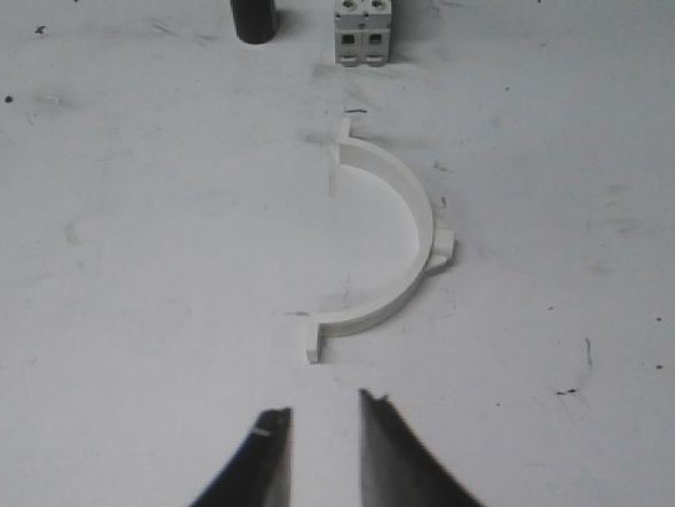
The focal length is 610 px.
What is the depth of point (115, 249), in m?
0.365
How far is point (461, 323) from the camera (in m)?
0.336
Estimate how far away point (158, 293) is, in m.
0.351
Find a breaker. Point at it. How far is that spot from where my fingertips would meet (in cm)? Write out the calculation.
Where the fingertips would meet: at (333, 452), depth: about 11.7 cm
Breaker: at (364, 21), depth: about 38.7 cm
Forward = object depth - fingertip depth = 38.7 - 11.7 = 27.0 cm
Right of the fingertips: about 2.6 cm
Down from the fingertips: about -19.7 cm
Straight-line distance = sqrt(forward^2 + right^2 + down^2) = sqrt(27.0^2 + 2.6^2 + (-19.7)^2) = 33.5 cm
